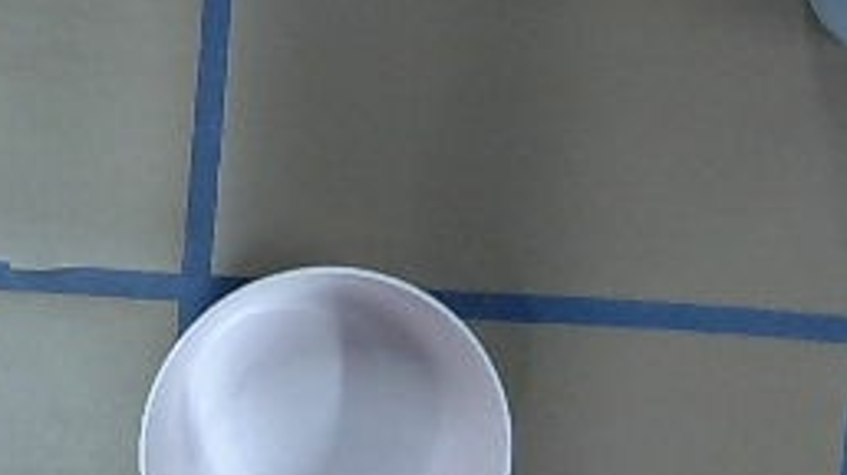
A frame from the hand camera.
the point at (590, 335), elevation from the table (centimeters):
0
